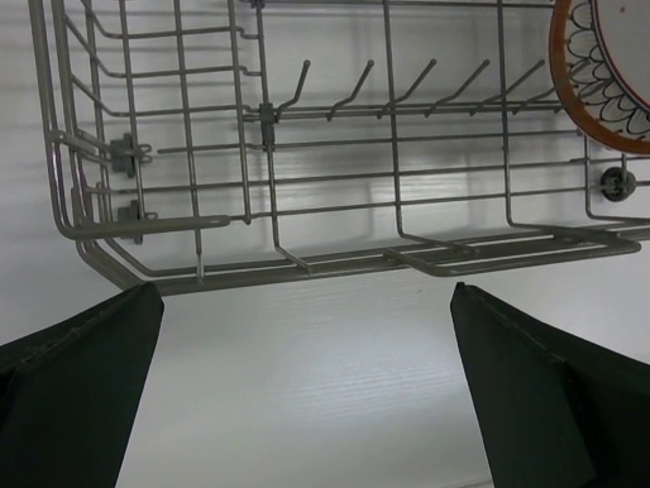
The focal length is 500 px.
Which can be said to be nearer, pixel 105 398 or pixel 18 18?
pixel 105 398

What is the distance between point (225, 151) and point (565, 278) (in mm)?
363

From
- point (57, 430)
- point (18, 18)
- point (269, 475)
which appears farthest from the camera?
point (269, 475)

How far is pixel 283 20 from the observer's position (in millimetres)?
411

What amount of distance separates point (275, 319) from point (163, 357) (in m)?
0.099

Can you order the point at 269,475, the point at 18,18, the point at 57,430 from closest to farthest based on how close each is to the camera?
the point at 57,430
the point at 18,18
the point at 269,475

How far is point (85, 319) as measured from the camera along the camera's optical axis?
0.367 ft

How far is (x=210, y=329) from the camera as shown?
428mm

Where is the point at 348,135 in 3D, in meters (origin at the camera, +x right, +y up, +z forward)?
(0.021, 0.095, 0.434)

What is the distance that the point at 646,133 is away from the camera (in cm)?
38.6

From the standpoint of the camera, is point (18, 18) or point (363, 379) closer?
point (18, 18)

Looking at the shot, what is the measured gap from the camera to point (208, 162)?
1.333 ft

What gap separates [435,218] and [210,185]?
0.683 feet

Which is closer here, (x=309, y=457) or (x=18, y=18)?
(x=18, y=18)

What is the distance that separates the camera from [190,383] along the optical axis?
0.428 metres

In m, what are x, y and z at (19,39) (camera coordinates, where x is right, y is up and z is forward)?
(-0.236, 0.158, 0.375)

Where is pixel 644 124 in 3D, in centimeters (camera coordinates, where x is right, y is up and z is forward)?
(25.3, 9.5, 38.6)

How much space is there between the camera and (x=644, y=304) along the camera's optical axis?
21.04 inches

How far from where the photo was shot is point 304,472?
45.9 centimetres

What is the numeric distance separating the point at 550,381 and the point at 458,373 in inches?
16.81

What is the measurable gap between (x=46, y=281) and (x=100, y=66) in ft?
0.573

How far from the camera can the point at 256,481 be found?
44.9 cm

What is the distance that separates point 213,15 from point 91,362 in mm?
358
